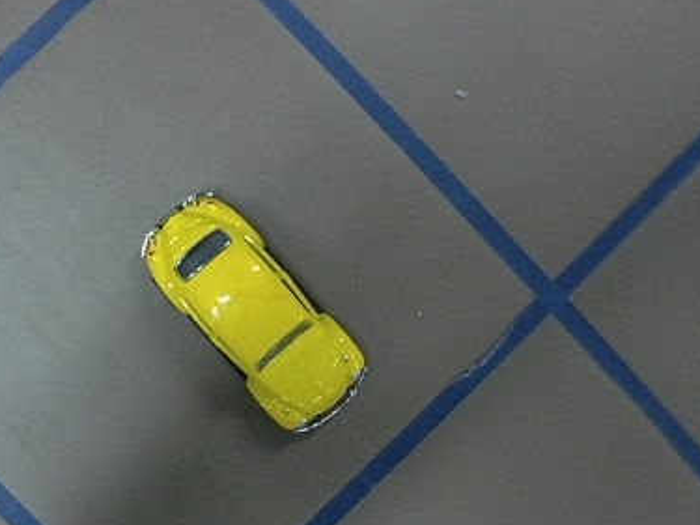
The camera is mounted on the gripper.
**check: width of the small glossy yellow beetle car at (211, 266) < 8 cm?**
Yes

